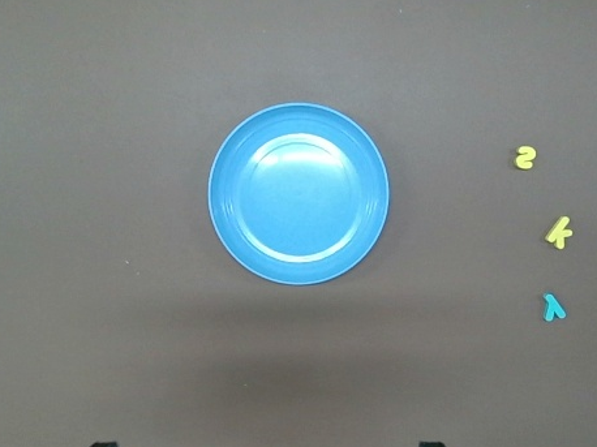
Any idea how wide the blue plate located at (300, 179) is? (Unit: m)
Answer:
0.196 m
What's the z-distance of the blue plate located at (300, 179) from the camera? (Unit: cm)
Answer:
56.4 cm
